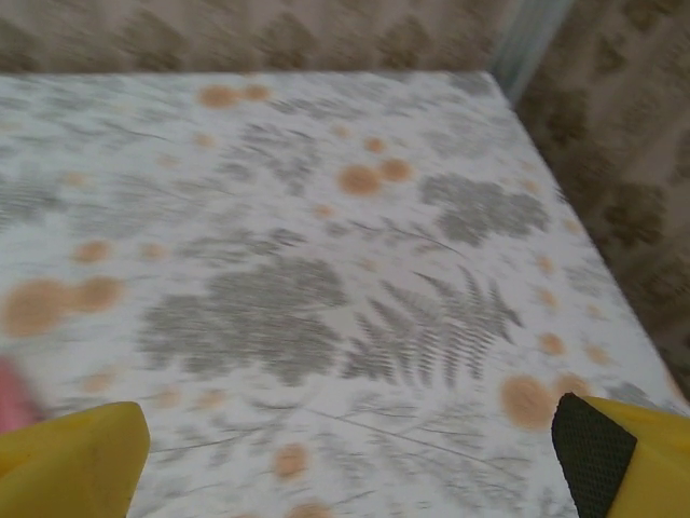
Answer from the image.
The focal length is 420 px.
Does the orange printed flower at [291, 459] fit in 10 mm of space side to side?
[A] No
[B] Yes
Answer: A
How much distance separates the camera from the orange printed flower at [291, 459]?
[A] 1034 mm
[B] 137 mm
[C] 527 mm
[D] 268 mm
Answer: D
